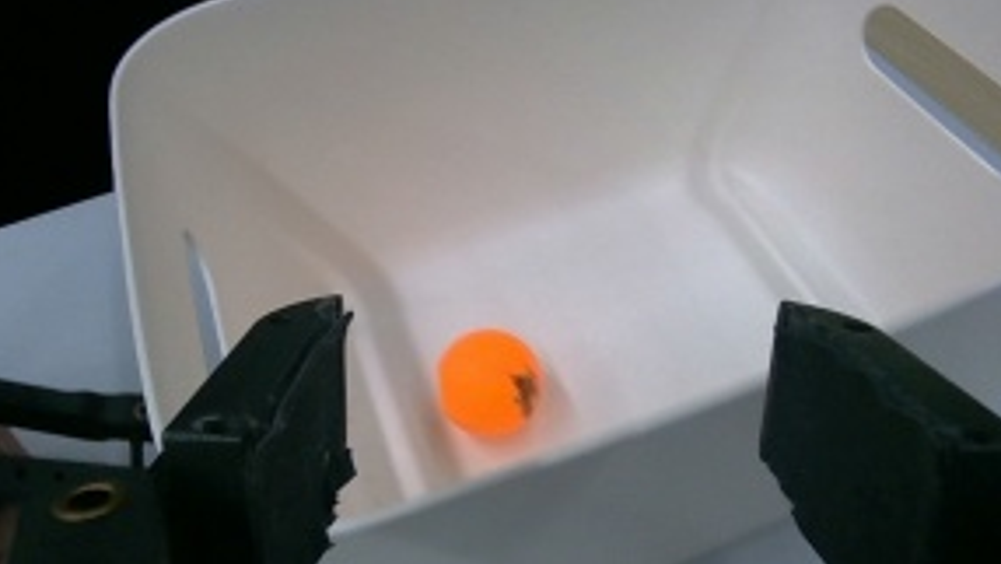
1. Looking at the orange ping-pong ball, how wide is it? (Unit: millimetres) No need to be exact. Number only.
38
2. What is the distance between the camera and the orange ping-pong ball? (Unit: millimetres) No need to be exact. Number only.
286
